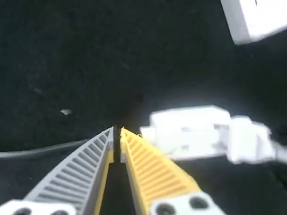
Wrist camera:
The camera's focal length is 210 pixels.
Find how much deeper the white socket at (188, 131) is than the plug at (247, 140) in this image. (Unit: inches) Digits only. 0.8
I need to know: is the point at (135, 102) over 2 inches from the camera? (yes/no) yes
From this vantage point, how far off is the point at (194, 18) (inches)? Digits only. 5.6
Estimate the camera's range to the point at (78, 63). (Unit: inches) Digits only. 5.0
